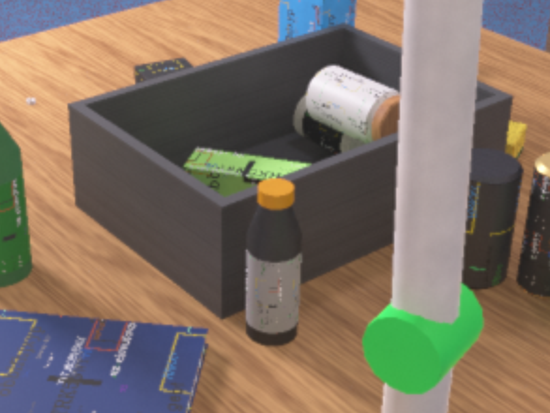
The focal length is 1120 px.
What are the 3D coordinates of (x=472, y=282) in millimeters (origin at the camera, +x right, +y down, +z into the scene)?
(186, 72, 1072)

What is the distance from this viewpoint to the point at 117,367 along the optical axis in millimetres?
935

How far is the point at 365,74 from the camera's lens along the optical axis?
52.33 inches

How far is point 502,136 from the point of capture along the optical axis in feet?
3.92

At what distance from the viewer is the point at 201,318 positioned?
3.371 ft

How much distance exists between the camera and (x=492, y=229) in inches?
41.03

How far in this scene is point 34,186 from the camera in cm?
123.0

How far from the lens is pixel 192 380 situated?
923mm

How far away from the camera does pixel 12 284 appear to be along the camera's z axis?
1064mm

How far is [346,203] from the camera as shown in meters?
1.07
